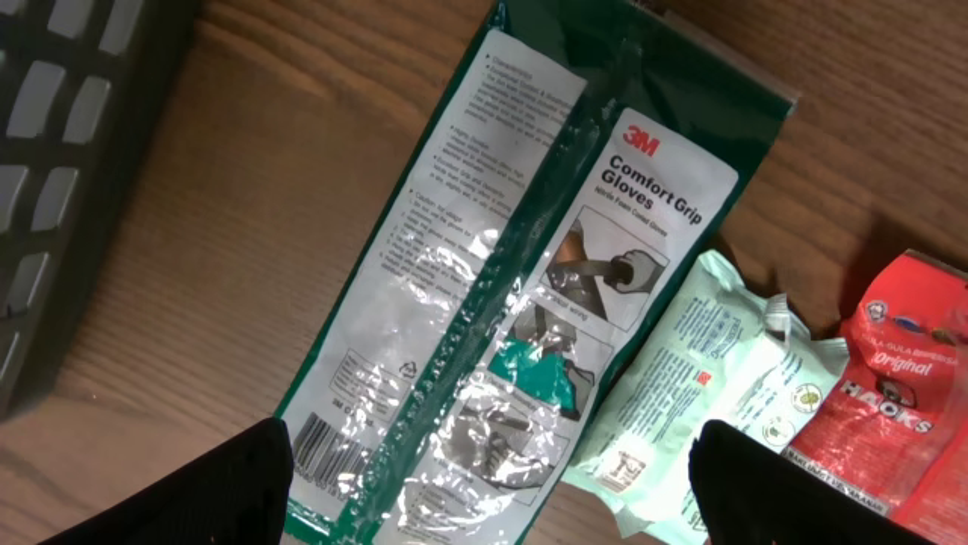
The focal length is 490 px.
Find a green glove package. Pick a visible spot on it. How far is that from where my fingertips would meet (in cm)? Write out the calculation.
Where the fingertips would meet: pixel (482, 447), depth ≈ 9.5 cm
Green glove package: pixel (599, 135), depth ≈ 21.1 cm
Forward = object depth - fingertip depth = 21.1 - 9.5 = 11.6 cm
Right of the fingertips ≈ 4.9 cm
Down from the fingertips ≈ -9.3 cm
Straight-line distance = √(forward² + right² + down²) = √(11.6² + 4.9² + (-9.3)²) = 15.7 cm
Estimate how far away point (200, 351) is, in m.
0.25
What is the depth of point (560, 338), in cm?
22.0
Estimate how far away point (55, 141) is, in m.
0.18
